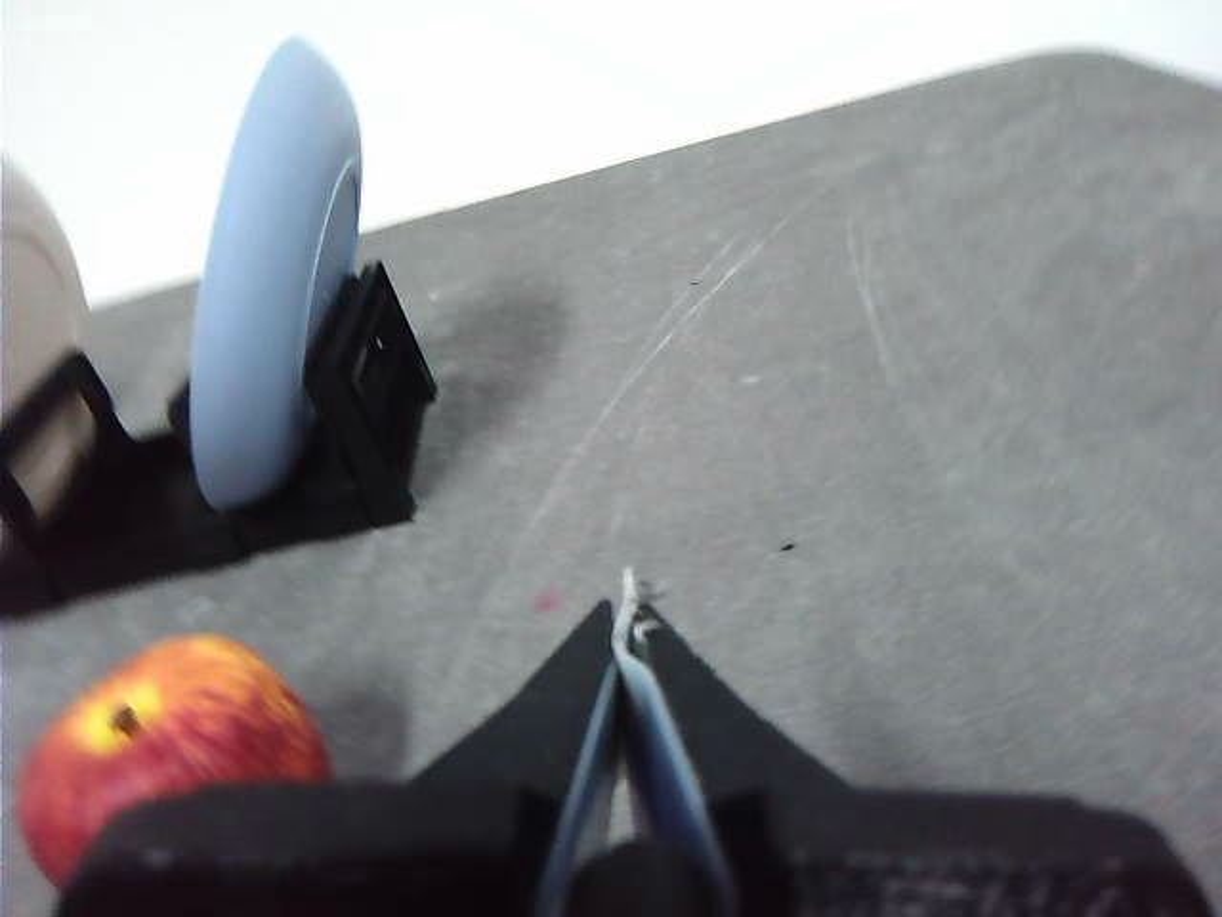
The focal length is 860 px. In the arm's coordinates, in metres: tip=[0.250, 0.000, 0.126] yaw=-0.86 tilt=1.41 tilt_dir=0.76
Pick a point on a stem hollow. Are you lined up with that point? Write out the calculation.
Stem hollow: at (126, 721)
Where the gripper would land, going straight down: below the image
Offset right in the image ~ -0.149 m
Offset up in the image ~ 0.058 m
Image right, in the arm's axes = (cos(yaw), sin(yaw)) = (cos(-0.86), sin(-0.86)) = (0.652, -0.758)
Image up, in the arm's axes = (-sin(yaw), cos(yaw)) = (0.758, 0.652)
Move = offset right * image right + offset up * image up = -0.149 * (0.652, -0.758) + 0.058 * (0.758, 0.652) = (-0.053, 0.151) m
Target = tip + move = (0.250, 0.000) + (-0.053, 0.151) = (0.197, 0.151) m
Distance to move = sqrt((-0.053)**2 + 0.151**2) = 0.160 m
Lined up (within 0.02 m)? 0.160 >= 0.02, so no
